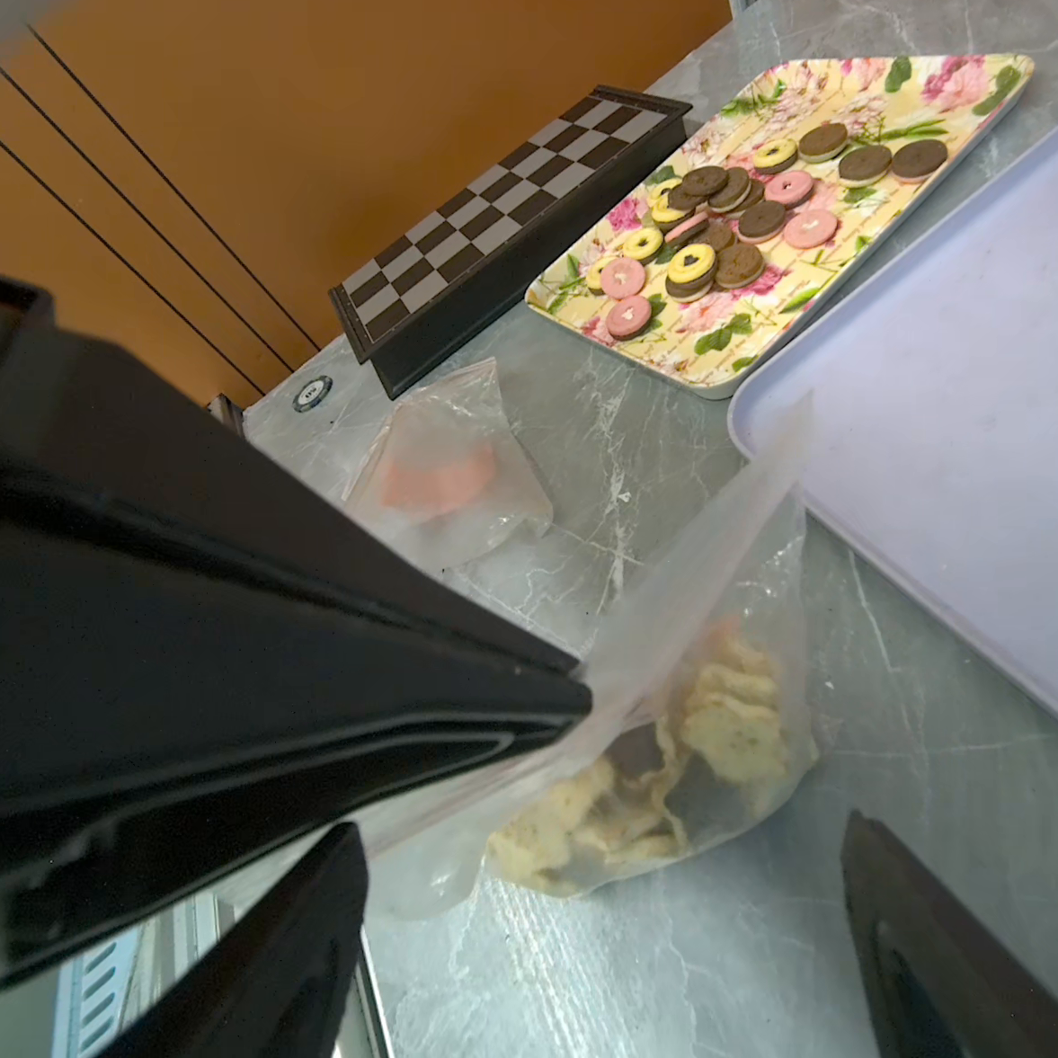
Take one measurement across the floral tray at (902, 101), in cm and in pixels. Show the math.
Actual size ≈ 29.2 cm
Edges: (616, 352), (926, 56)
Size in pixels = √((926 − 616)² + (352 − 56)²) = 429 px
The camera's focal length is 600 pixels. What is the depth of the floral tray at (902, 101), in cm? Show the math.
Distance from the camera = focal length × actual size ÷ size in pixels = 600 × 29.2 ÷ 429 = 40.8 cm
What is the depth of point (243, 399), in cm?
63.3
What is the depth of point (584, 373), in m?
0.40
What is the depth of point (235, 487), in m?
0.07
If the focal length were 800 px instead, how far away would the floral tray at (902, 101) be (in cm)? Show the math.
Distance from the camera = focal length × actual size ÷ size in pixels = 800 × 29.2 ÷ 429 = 54.5 cm
